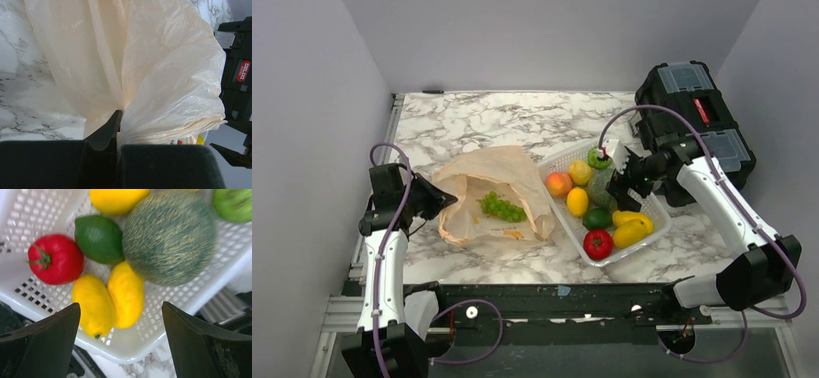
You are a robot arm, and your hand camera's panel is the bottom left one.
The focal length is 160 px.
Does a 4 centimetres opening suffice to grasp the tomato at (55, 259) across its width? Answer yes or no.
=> No
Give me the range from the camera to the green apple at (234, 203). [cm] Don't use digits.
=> Sixteen centimetres
